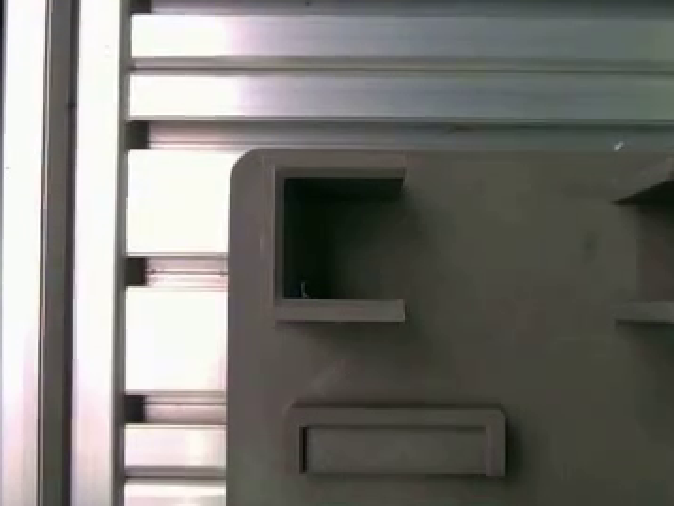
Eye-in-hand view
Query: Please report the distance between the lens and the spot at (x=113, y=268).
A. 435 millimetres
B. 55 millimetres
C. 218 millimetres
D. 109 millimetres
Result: C
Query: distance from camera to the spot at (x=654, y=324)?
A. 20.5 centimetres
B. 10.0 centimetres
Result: A
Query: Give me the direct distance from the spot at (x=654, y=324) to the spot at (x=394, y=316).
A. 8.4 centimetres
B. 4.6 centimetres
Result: A
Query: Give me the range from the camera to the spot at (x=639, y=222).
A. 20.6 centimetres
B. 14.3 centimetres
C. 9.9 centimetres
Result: A
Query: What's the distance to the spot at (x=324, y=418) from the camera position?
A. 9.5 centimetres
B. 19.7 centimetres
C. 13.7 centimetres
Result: B
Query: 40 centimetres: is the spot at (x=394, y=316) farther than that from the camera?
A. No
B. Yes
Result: A
